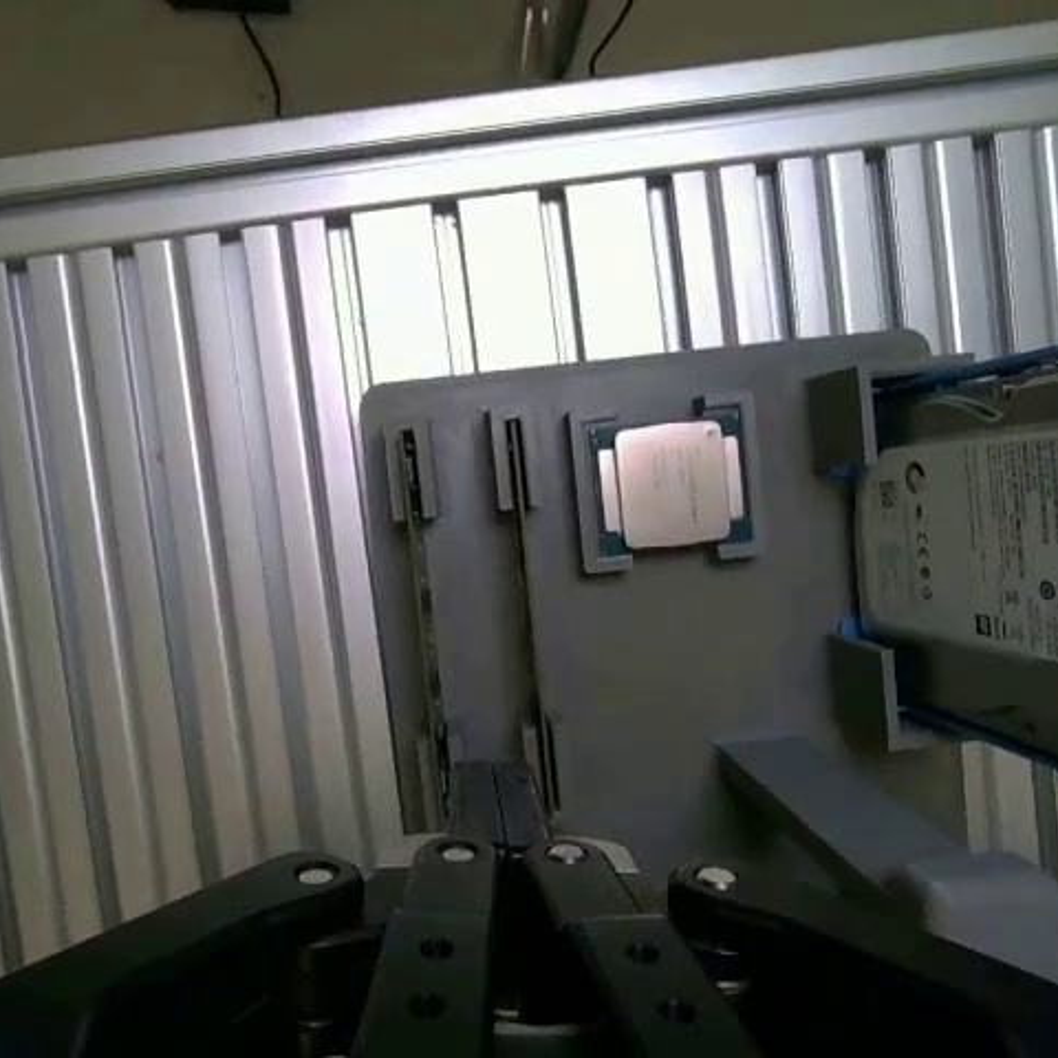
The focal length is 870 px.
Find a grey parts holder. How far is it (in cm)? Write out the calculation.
Pixel: (600, 677)
Endpoints: (383, 641), (852, 593)
Size in pixels = √((852 − 383)² + (641 − 593)²) = 471 px
Real size ≈ 17.2 cm
Distance = focal length × real size ÷ size in pixels = 870 × 17.2 ÷ 471 = 31.8 cm
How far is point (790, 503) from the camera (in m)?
0.314
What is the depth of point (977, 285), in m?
0.319
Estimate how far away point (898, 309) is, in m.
0.321
